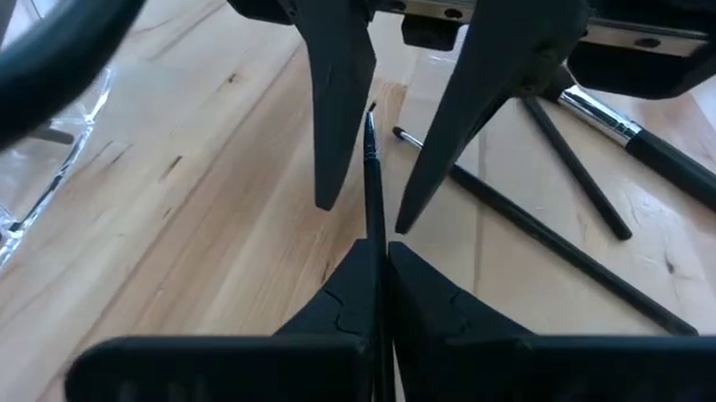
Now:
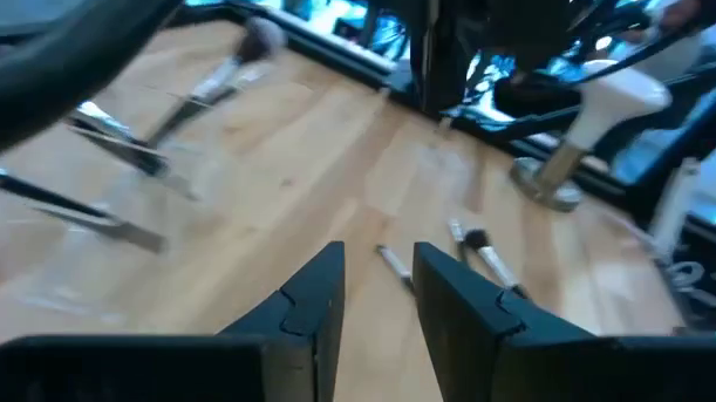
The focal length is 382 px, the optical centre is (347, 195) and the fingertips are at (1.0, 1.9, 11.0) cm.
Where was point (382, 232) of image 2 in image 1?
[400, 104]
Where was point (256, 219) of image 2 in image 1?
[182, 145]
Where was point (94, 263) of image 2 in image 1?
out of view
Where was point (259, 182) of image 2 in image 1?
[189, 83]
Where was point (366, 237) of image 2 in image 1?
[382, 114]
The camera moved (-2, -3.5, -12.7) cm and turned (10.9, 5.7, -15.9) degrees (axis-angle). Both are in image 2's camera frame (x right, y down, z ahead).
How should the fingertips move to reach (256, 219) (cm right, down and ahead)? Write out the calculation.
In image 1: (182, 145)
Lens distortion: small
Corrected for the turn = (182, 145) rotated by (-10.9, -5.7, 15.9) degrees = (150, 167)
Disparity in x = 150 − 256 = -106 px
Pixels from centre = 150 − 347 = -197 px
Depth = (focal length × move right − pixels from centre × move ahead) / disparity = (382 × (-2) − (-197) × (-12.7)) / (-106) = (-764 − 2501.9) / (-106) = -3265.9 / (-106) = 30.8 cm
Right of the camera = (x − centre x) × depth / focal length = (256 − 347) × 30.8 / 382 = -7.3 cm
Down from the camera = (y − centre y) × depth / focal length = (219 − 195) × 30.8 / 382 = 1.9 cm
From the fingertips = (right, down, depth) − fingertips = (-7.3, 1.9, 30.8) − (1.0, 1.9, 11.0) = (-8.3, 0.0, 19.8) cm
Between the fingers? no
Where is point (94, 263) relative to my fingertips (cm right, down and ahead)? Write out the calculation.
In image 1: out of view, so can't triangulate
Estimated depth ≈ 23.7 cm
Right of the camera ≈ -15.9 cm
Down from the camera ≈ 4.3 cm
From the fingertips = (right, down, depth) − fingertips = (-15.9, 4.3, 23.7) − (1.0, 1.9, 11.0) = (-16.9, 2.4, 12.7) cm
Between the fingers? no
